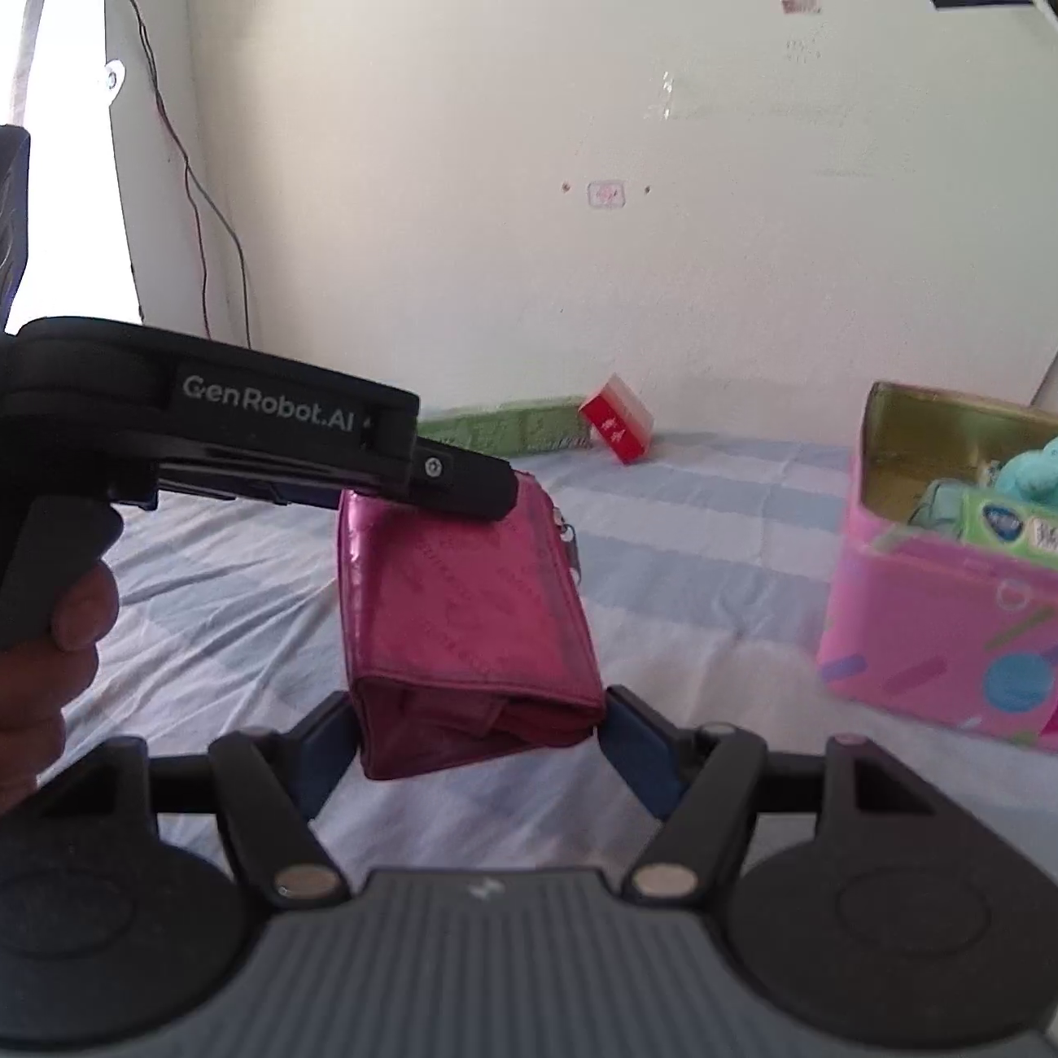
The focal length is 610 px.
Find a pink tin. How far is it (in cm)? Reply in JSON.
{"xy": [942, 630], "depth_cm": 14.8}
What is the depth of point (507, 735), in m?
0.125
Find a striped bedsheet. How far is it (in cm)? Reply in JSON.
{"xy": [707, 548], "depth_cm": 30.3}
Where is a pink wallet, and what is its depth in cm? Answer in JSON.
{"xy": [468, 644], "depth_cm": 11.9}
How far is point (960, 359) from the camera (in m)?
0.346
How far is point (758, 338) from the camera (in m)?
0.438
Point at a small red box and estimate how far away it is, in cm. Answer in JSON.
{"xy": [613, 409], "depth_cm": 41.4}
